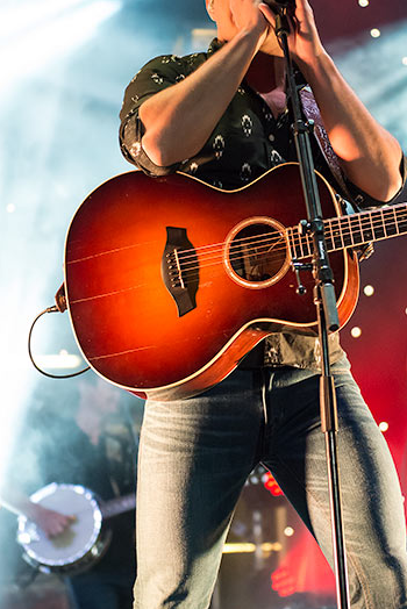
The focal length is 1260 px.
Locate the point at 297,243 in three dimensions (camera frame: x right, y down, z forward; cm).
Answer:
(17, -11, 232)

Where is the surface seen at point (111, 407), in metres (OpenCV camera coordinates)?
(-0.39, 0.44, 5.39)

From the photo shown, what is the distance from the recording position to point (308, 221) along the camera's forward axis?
2119 millimetres

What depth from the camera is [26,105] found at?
22.0ft

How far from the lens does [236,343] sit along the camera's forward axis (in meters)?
2.32

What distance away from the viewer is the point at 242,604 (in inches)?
244

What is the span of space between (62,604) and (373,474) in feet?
15.1

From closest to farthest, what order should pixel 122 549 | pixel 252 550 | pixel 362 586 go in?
1. pixel 362 586
2. pixel 122 549
3. pixel 252 550

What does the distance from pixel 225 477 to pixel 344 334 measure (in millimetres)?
4669

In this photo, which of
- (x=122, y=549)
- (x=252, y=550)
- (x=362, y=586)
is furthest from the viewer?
(x=252, y=550)

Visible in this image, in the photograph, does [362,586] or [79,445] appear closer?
[362,586]

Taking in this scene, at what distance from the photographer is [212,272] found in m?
2.40

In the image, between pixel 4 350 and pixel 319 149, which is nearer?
pixel 319 149

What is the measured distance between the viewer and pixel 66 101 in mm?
6770

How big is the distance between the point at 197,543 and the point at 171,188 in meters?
0.68

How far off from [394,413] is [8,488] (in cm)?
262

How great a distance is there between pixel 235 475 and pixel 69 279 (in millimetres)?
524

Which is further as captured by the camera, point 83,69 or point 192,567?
point 83,69

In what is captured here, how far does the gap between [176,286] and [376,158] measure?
1.49 ft

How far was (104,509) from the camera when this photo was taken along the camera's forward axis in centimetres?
506

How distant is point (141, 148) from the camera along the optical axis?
2401mm

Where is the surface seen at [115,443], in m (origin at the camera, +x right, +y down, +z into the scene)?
(-0.37, 0.59, 5.35)

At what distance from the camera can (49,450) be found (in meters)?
5.50
